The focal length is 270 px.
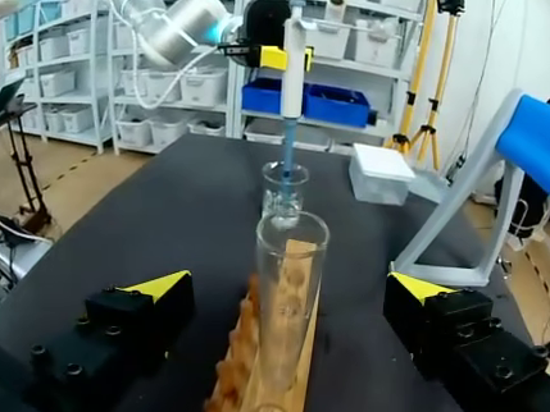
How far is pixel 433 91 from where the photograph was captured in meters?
1.848

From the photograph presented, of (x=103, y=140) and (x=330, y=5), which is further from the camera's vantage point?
(x=103, y=140)

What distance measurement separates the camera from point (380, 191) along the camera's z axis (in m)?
0.465

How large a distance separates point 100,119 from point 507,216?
2.966m

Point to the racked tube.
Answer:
(289, 260)

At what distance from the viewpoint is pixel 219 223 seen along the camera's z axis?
400 millimetres

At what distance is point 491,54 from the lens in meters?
1.529

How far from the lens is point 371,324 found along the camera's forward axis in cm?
26.9

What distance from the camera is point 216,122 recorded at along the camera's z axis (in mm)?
2126

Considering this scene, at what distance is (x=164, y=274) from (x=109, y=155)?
2.417 m

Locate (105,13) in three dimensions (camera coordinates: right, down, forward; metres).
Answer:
(-1.725, -1.823, 1.756)

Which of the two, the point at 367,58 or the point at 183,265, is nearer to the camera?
the point at 183,265

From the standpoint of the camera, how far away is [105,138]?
222.6 cm

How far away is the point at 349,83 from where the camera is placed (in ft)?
6.622

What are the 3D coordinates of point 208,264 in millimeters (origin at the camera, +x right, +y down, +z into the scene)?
(-84, 74, 330)

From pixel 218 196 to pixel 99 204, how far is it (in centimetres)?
21.7

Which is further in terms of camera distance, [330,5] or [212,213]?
[330,5]

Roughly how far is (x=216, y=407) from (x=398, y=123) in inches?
87.89
